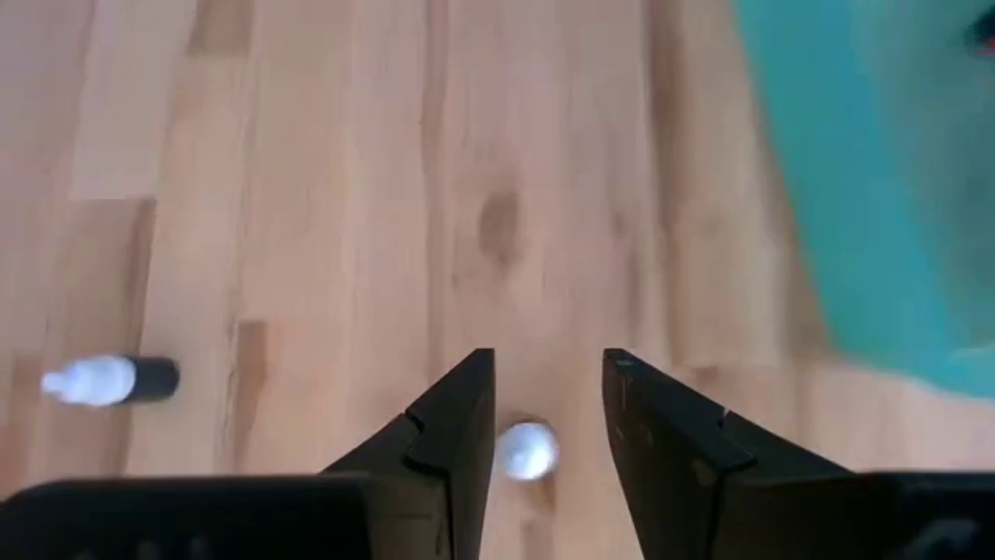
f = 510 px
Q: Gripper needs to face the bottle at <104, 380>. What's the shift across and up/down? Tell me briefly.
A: 154 millimetres left and 40 millimetres down in the gripper frame.
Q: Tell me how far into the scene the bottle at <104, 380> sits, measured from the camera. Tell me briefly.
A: Looks like 179 millimetres.
